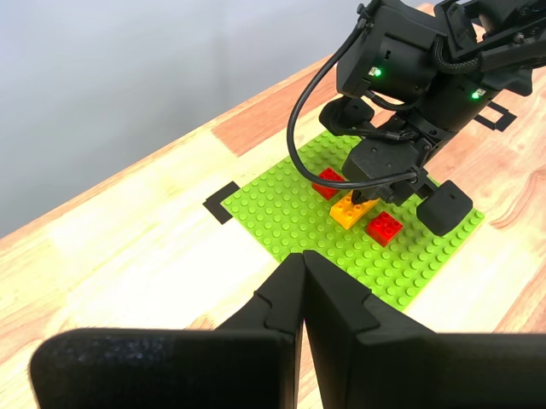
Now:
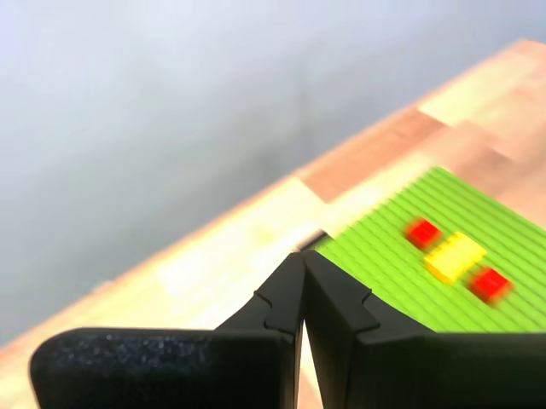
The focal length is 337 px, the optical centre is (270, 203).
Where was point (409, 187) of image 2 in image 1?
[316, 138]
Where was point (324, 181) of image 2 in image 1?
[234, 132]
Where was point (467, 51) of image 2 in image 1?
hidden
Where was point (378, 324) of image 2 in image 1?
on the gripper
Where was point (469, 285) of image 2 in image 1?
[367, 229]
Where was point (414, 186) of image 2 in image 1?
[321, 136]
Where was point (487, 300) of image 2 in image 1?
[381, 241]
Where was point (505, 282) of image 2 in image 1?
[398, 226]
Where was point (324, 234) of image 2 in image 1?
[234, 186]
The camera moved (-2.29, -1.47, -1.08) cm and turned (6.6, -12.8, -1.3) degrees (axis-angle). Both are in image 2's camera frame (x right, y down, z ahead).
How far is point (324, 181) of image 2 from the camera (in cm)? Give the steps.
Same point in image 1: (234, 132)
Lens distortion: small
With the camera's turn undone = (234, 132) rotated by (-6.6, 12.8, 1.3) degrees = (311, 172)
Parallax in x = 311 − 324 = -13 px
Pixels from centre = 311 − 270 = 41 px
Depth = (focal length × move right − pixels from centre × move ahead) / parallax = (337 × (-2.29) − 41 × (-1.08)) / (-13) = (-771.73 − (-44.28)) / (-13) = -727.45 / (-13) = 56.0 cm
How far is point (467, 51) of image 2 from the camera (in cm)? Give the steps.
Same point in image 1: hidden, so can't triangulate
Depth ≈ 157.8 cm
